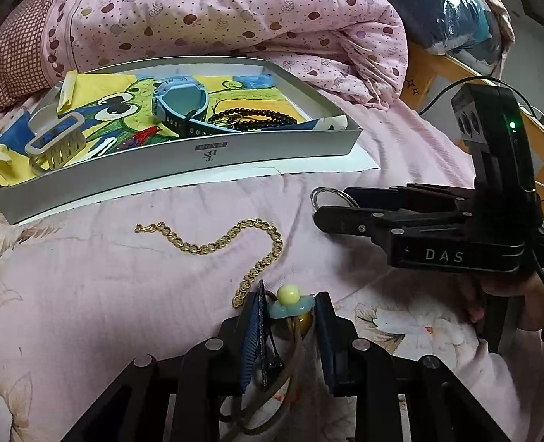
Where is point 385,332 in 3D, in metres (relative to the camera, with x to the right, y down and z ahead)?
(0.067, 0.066, 0.119)

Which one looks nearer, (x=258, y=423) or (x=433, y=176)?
(x=258, y=423)

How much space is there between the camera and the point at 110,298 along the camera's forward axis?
97 millimetres

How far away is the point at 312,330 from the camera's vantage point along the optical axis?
10.6 centimetres

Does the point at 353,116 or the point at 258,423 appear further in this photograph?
the point at 353,116

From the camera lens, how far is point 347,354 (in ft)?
0.229

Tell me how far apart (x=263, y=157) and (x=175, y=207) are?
0.087 m

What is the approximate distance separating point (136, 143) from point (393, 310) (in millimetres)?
239

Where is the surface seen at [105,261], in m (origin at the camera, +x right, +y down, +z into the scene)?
(-0.095, 0.021, 0.110)

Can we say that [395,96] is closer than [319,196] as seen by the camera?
No

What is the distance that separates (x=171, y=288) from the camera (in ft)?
0.371

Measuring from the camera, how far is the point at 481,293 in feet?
0.400

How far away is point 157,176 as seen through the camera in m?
0.159

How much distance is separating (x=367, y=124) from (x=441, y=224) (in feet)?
0.884

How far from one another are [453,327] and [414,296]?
45 mm

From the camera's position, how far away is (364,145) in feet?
0.930

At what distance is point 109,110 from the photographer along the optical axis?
21.2 centimetres

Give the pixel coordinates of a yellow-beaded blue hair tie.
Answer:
(289, 304)
